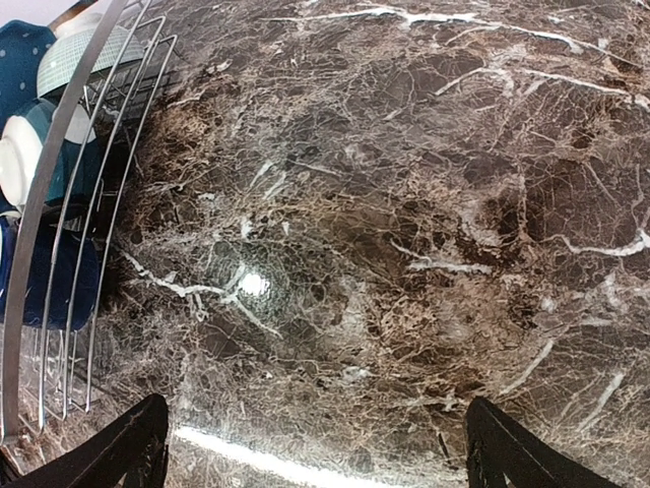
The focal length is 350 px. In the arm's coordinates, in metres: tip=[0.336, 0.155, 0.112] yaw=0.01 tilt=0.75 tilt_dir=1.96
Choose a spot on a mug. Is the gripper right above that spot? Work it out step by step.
Mug: pixel (71, 239)
Spot straight below the gripper: (376, 375)
Offset right in the image ~ -0.232 m
Offset up in the image ~ 0.089 m
Image right, in the arm's axes = (cos(yaw), sin(yaw)) = (cos(0.01), sin(0.01)) = (1.000, 0.010)
Image up, in the arm's axes = (-sin(yaw), cos(yaw)) = (-0.010, 1.000)
Move = offset right * image right + offset up * image up = -0.232 * (1.000, 0.010) + 0.089 * (-0.010, 1.000) = (-0.233, 0.087) m
Target = tip + move = (0.336, 0.155) + (-0.233, 0.087) = (0.103, 0.242) m
Distance to move = sqrt((-0.233)**2 + 0.087**2) = 0.249 m
Lined up (within 0.02 m)? 0.249 >= 0.02, so no
